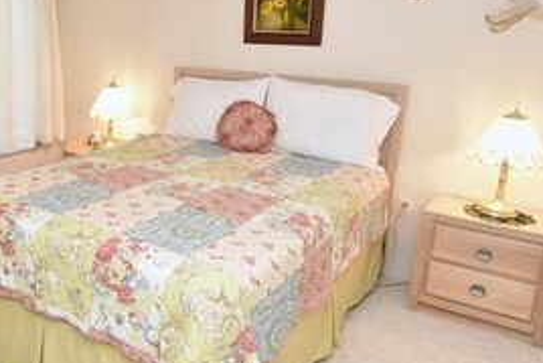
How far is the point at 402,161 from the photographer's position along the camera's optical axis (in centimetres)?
354

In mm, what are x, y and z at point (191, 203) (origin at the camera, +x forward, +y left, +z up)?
(2418, 347, -94)

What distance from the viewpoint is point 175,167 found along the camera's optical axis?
2.95 m

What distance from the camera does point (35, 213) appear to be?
6.93 feet

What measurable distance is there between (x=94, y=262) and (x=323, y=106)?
5.99ft

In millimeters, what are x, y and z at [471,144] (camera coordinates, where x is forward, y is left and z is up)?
(3363, -990, 198)

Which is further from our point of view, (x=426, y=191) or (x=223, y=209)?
(x=426, y=191)

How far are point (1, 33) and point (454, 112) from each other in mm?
2884

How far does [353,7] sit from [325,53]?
0.30 m

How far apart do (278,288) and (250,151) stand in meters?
1.37

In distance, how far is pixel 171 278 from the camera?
1.82 m

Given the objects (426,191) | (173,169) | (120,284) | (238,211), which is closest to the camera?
(120,284)

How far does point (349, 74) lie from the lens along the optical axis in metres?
3.54

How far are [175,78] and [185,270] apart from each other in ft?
7.75

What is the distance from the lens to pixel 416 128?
3.47 meters

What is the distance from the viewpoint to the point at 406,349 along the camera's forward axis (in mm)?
2920

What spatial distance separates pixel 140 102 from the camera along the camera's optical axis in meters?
4.14

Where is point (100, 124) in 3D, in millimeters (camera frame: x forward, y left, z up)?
(4326, 1347, 446)

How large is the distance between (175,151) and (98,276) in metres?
1.45

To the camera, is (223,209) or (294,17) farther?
(294,17)

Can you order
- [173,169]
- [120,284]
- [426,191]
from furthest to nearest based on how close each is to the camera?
[426,191]
[173,169]
[120,284]

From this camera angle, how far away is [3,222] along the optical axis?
209 centimetres

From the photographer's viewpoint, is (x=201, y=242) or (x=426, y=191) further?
(x=426, y=191)
